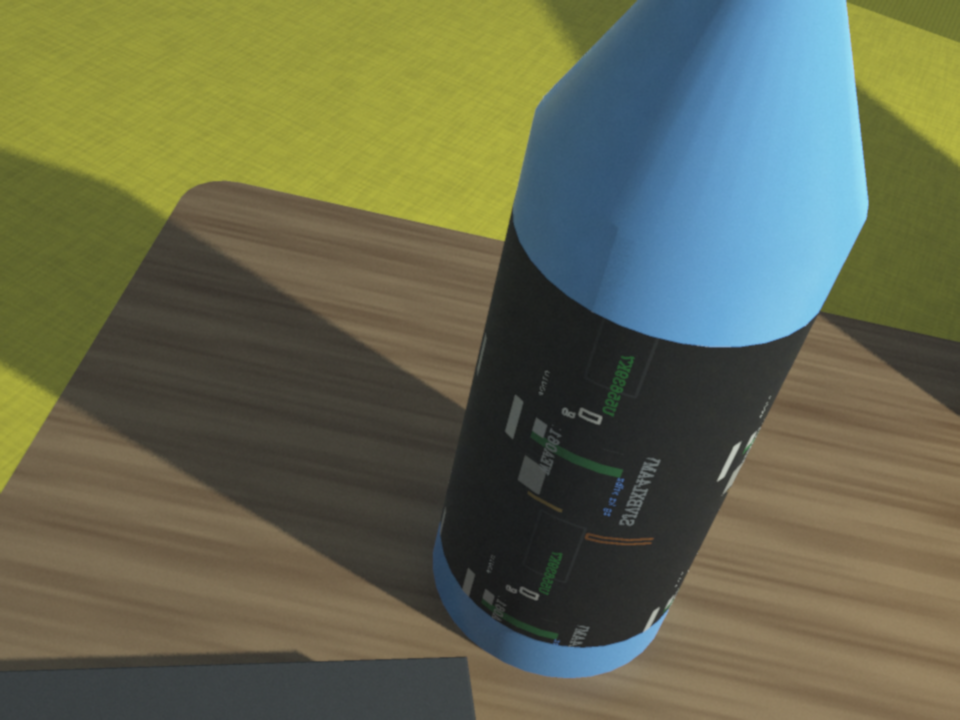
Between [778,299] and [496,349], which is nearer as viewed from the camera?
[778,299]

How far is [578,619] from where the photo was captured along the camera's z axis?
269mm

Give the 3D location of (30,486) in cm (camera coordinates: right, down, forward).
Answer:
(-12.5, 3.5, 30.4)

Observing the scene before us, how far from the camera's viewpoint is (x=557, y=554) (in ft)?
0.834

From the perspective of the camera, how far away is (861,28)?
2.058ft

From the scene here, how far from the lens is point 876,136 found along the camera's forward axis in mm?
536

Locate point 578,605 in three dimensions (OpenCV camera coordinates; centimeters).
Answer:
(2.4, 6.0, 26.5)

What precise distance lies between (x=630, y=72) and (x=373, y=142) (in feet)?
0.906

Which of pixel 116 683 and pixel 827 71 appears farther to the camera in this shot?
pixel 116 683

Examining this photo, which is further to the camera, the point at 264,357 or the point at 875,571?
the point at 264,357

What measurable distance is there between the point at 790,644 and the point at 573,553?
9.4cm

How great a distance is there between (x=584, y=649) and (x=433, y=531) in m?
0.060

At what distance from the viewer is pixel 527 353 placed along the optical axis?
0.744 ft

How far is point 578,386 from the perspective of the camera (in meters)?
0.221

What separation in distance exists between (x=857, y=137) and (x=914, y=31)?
49.6 centimetres

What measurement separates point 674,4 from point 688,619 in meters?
0.182

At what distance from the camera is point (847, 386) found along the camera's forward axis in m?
0.394

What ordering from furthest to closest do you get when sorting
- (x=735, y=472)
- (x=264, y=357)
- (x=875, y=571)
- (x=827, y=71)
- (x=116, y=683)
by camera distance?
(x=264, y=357) → (x=875, y=571) → (x=735, y=472) → (x=116, y=683) → (x=827, y=71)

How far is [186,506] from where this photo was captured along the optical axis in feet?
1.009

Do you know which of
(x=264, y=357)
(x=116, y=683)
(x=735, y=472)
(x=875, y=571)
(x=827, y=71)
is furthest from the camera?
(x=264, y=357)

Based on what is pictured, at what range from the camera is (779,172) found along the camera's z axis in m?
0.190

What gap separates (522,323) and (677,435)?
0.039 m

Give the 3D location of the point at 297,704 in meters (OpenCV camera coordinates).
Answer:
(-0.038, 0.073, 0.231)
